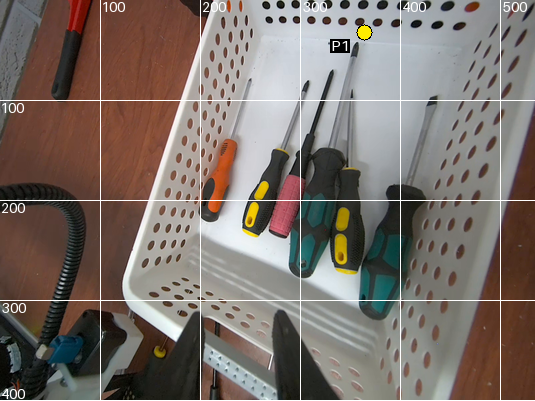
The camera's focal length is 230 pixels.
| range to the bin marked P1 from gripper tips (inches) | 10.1 |
